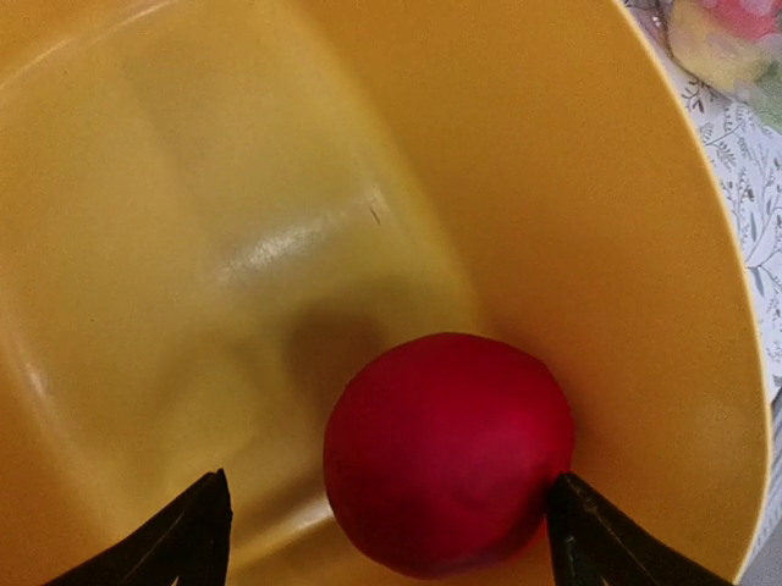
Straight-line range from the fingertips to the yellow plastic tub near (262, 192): 118 millimetres.
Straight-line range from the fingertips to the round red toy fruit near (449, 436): 22 millimetres.
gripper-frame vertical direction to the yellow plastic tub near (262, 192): Up.
